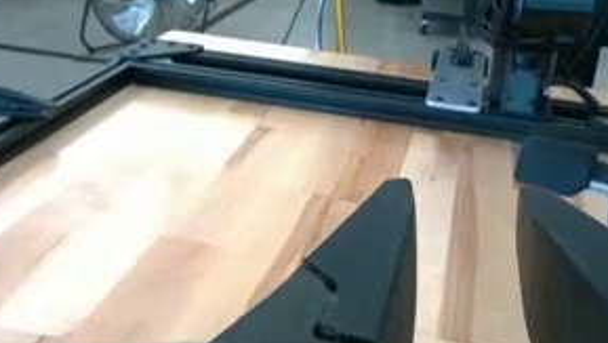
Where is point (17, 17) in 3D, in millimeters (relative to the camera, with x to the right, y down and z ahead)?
(-1373, -758, 3492)

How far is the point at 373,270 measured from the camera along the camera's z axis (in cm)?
7.6

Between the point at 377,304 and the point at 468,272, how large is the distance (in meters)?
0.36

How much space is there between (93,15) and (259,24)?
31.31 inches

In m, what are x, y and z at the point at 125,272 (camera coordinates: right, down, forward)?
(-0.096, 0.054, 0.405)

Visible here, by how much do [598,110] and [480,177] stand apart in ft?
0.55

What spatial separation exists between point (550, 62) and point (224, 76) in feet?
0.98

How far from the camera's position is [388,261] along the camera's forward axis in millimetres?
77

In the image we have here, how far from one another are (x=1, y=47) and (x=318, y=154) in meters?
2.93

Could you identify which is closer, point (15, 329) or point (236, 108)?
point (15, 329)

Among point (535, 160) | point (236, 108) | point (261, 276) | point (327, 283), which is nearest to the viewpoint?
point (327, 283)

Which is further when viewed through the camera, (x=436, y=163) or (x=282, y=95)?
(x=282, y=95)

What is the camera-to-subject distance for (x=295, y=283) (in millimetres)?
74

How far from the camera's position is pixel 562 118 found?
1.967ft

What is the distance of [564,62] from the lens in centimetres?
57.0

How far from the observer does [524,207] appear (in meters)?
0.09

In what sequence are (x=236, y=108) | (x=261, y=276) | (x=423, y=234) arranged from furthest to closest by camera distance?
(x=236, y=108), (x=423, y=234), (x=261, y=276)

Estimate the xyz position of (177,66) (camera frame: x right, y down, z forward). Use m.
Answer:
(-0.117, -0.101, 0.665)

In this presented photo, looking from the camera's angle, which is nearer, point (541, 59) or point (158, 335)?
point (158, 335)

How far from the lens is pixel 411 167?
53.3 cm

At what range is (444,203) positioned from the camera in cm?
48.4

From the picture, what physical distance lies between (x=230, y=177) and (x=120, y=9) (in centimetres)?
285.7

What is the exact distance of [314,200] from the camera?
1.582 feet
